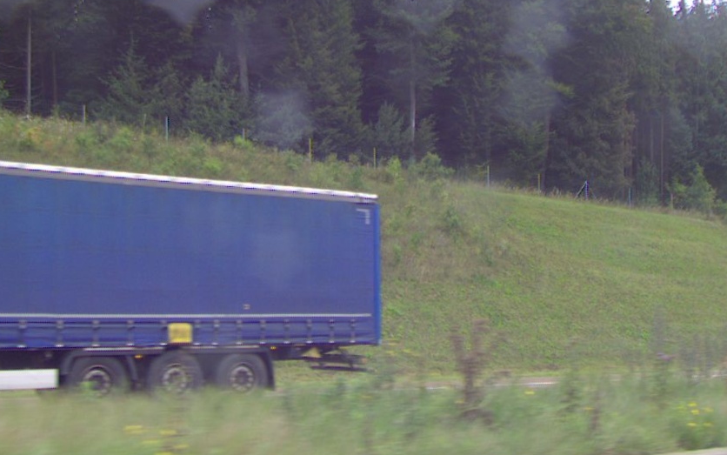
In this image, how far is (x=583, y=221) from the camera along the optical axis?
58.2m

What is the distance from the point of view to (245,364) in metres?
15.5

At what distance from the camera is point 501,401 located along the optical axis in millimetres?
5021

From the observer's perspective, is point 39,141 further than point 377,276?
Yes

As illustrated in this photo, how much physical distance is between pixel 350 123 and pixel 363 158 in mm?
6754

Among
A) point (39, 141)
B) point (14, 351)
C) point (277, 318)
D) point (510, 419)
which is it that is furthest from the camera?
point (39, 141)

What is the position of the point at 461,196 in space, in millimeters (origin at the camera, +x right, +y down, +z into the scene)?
(6232, -1864, 55941)

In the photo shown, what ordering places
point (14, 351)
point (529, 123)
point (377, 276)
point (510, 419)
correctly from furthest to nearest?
1. point (529, 123)
2. point (377, 276)
3. point (14, 351)
4. point (510, 419)

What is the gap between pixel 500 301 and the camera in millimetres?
39095

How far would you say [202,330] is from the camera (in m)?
15.0

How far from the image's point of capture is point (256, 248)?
1586 cm

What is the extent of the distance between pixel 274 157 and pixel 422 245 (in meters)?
34.6

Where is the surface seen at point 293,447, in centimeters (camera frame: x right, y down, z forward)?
(-28, 84, 336)

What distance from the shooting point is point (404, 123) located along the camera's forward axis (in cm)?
6422

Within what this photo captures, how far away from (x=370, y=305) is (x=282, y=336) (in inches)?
84.5

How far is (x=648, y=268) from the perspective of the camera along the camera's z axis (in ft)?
169

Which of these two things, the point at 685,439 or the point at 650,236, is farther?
the point at 650,236

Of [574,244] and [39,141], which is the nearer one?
[39,141]

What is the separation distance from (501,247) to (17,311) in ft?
118

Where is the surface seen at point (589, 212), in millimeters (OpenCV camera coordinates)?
(15669, -926, 61314)

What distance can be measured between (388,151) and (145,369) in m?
49.8

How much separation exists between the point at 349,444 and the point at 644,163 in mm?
82332

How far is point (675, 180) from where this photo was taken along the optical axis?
80991mm
